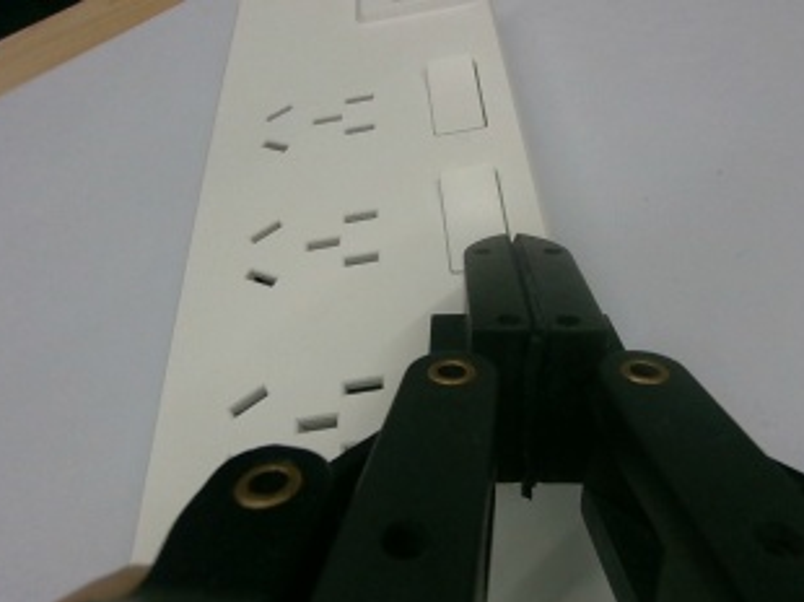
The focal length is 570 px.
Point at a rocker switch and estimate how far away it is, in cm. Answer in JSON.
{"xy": [473, 216], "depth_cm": 13.3}
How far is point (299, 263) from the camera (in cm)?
13.2
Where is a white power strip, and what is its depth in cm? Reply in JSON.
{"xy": [322, 245], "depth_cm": 13.4}
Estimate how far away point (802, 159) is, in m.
0.160
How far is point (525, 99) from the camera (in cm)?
19.0
